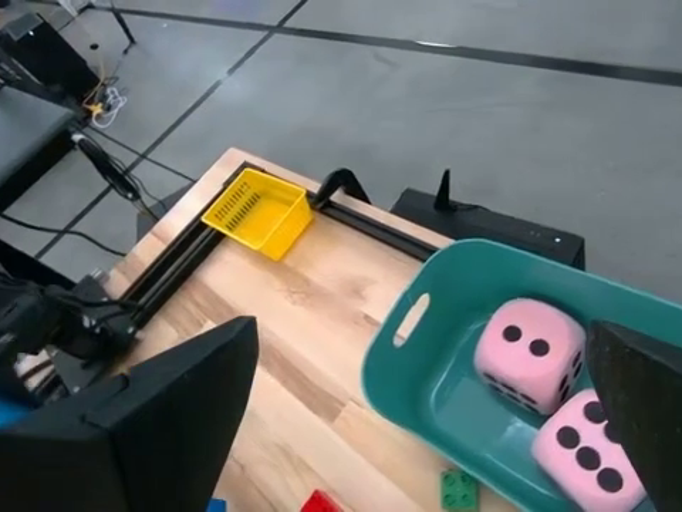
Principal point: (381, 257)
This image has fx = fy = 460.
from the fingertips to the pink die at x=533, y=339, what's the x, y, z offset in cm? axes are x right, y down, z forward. [12.5, 5.4, 29.9]
